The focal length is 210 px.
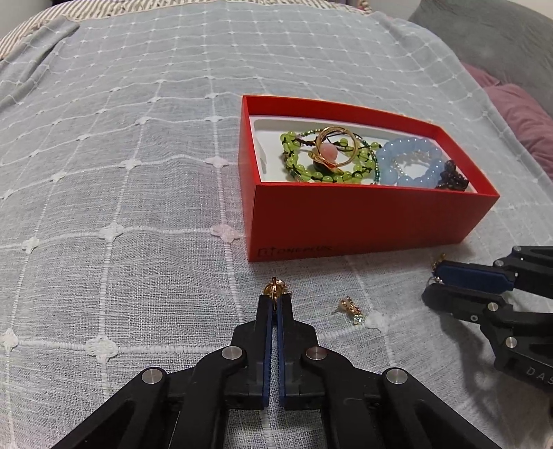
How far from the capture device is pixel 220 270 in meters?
0.12

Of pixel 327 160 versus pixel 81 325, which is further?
pixel 327 160

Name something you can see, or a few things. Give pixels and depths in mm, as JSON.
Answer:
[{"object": "red box", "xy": [363, 221], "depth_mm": 116}, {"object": "gold earring", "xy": [275, 288], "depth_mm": 115}, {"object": "bed cover", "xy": [121, 173], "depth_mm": 148}]

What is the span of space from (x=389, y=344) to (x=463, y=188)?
0.12 metres

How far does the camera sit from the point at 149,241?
120mm

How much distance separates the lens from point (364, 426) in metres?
0.04

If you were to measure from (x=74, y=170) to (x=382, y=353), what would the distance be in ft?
0.79

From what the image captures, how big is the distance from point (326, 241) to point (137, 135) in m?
0.18

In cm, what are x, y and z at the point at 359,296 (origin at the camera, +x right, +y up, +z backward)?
(4.4, -3.4, -12.1)

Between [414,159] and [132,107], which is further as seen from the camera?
[132,107]

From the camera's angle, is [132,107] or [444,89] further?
[444,89]

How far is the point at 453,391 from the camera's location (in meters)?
0.09

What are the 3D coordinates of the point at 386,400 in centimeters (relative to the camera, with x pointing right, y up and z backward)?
(3.2, -4.9, -5.4)

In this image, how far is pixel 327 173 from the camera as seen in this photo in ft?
0.42

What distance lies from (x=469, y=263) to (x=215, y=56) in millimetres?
460

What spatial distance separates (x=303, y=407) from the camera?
62 mm

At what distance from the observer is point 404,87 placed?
40.0 centimetres

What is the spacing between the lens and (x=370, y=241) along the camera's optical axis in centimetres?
13.1
